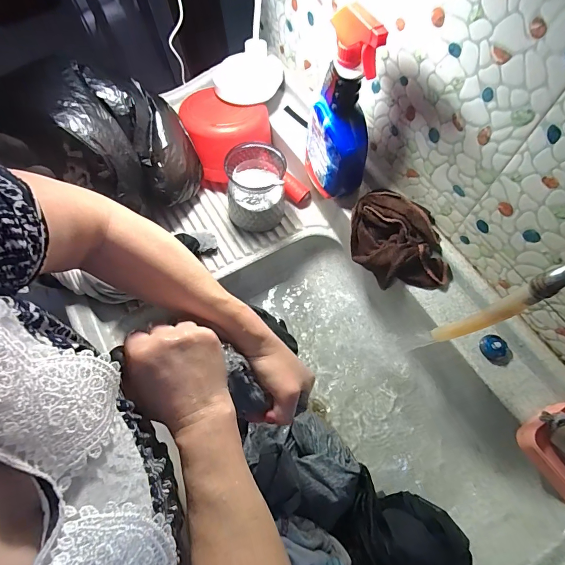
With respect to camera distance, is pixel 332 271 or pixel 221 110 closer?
pixel 221 110

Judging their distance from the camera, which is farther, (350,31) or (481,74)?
(350,31)

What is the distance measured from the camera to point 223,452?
29.3 cm

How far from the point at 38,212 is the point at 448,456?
0.665 meters

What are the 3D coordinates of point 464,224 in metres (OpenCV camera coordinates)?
(0.259, -0.081, 0.500)

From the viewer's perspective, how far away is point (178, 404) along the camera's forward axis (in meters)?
0.306

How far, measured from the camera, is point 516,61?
335 mm

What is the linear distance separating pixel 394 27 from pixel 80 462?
0.542 meters

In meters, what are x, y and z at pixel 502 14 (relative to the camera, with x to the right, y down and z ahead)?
(0.200, -0.244, 0.325)

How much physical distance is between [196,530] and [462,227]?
1.598ft

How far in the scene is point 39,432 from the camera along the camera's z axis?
18.4 cm

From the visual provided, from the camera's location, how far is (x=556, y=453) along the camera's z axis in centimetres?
42.0

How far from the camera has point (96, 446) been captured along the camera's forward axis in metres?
0.208

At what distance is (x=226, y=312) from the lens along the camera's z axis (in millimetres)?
363

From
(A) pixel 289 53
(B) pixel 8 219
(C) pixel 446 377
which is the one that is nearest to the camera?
(B) pixel 8 219

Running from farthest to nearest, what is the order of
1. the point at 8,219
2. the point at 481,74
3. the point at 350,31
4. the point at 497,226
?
the point at 497,226 > the point at 350,31 > the point at 481,74 > the point at 8,219

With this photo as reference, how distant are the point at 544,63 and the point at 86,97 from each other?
0.538 m

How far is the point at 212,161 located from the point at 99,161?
0.624 feet

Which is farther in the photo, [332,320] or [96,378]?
[332,320]

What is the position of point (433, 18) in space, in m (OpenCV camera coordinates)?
(0.163, -0.285, 0.386)

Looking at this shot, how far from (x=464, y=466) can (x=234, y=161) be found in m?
0.649

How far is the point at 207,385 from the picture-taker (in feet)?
1.056

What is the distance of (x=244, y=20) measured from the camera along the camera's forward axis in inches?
26.05
